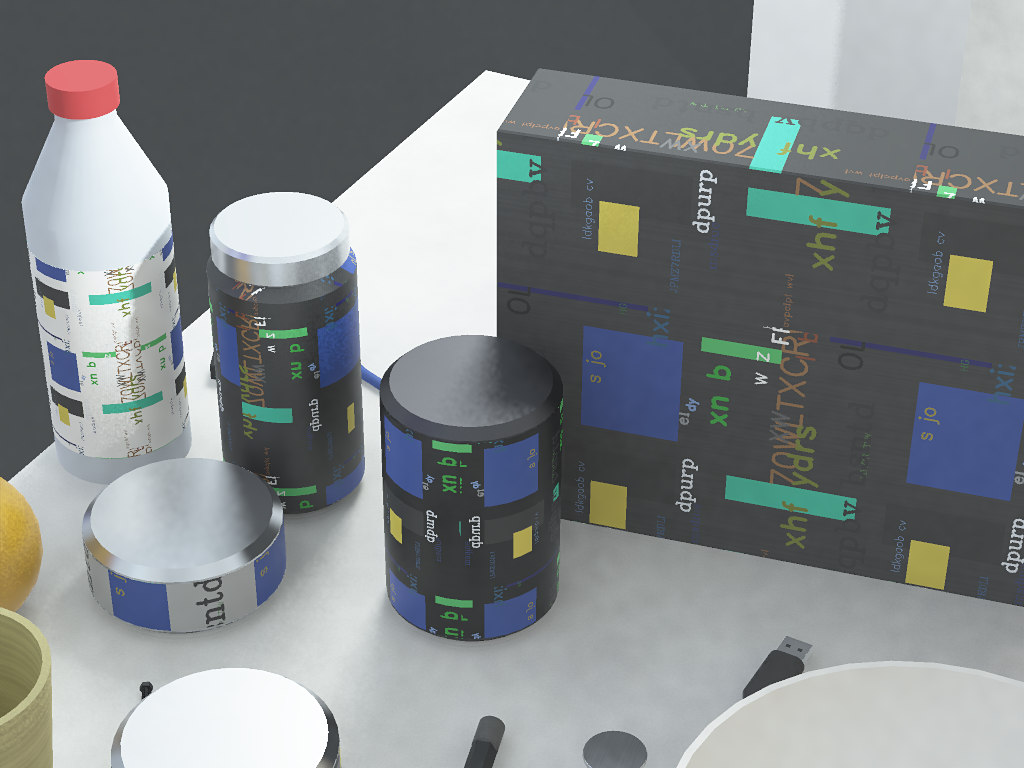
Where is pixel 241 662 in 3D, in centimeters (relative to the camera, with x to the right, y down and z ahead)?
(-11.2, 11.5, 89.9)

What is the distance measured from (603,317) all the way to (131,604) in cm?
23.0

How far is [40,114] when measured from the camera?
8.957 feet

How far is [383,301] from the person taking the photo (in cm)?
113.0

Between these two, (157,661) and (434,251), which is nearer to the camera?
(157,661)

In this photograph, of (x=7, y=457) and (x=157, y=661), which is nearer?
(x=157, y=661)

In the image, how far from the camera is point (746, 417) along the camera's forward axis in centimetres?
91.8

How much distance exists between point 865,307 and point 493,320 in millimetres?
286

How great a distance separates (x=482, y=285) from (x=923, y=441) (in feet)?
1.04

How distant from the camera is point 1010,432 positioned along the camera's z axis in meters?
0.88

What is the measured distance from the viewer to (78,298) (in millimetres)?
942

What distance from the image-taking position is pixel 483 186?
1231 mm

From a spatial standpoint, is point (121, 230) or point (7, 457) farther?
point (7, 457)

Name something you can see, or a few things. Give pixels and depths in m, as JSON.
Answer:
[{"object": "bottle", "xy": [104, 285], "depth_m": 0.938}]

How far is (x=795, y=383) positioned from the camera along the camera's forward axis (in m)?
0.90

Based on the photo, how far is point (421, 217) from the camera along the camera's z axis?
1202 millimetres

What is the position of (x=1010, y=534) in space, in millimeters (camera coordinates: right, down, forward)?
(208, 63, 911)

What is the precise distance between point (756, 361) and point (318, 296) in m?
0.18
